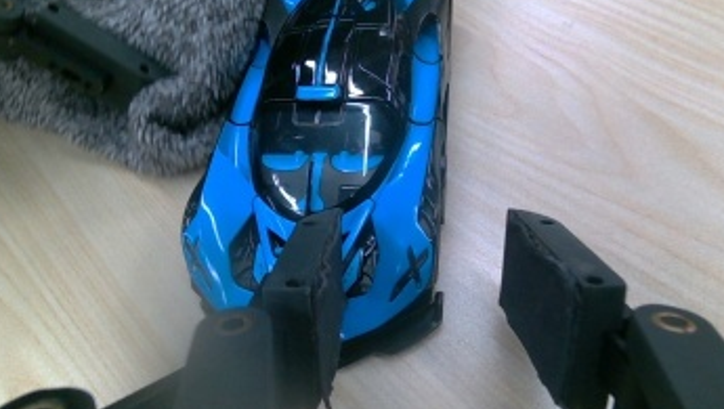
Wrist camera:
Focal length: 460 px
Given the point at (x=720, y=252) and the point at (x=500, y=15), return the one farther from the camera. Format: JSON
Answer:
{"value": "point at (x=500, y=15)"}
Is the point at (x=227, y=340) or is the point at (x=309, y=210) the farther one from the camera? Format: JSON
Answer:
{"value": "point at (x=309, y=210)"}
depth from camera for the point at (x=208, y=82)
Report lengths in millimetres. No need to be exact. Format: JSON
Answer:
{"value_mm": 145}
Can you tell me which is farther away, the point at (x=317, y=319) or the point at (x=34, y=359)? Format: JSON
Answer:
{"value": "point at (x=34, y=359)"}
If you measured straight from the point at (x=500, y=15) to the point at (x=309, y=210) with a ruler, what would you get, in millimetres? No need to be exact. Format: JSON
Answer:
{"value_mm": 115}
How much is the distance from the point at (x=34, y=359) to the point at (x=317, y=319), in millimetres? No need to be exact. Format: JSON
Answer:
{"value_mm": 112}
